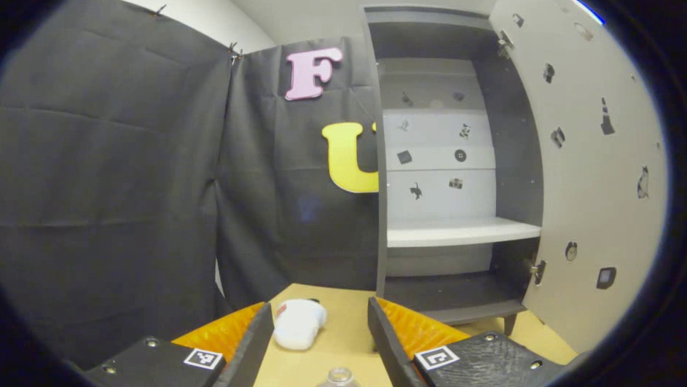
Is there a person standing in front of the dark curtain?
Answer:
No, nobody is there.
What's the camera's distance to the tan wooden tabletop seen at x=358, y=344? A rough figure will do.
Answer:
21in
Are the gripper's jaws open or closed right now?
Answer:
They are open.
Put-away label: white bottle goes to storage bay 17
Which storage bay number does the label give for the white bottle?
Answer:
The label says storage bay 17.
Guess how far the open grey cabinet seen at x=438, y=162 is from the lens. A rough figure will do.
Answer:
28in
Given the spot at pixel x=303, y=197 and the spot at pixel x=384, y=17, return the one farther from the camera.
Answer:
The spot at pixel x=303, y=197
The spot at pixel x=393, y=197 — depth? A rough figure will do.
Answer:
29in
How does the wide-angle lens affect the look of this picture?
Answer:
Curved distortion with dark corners.
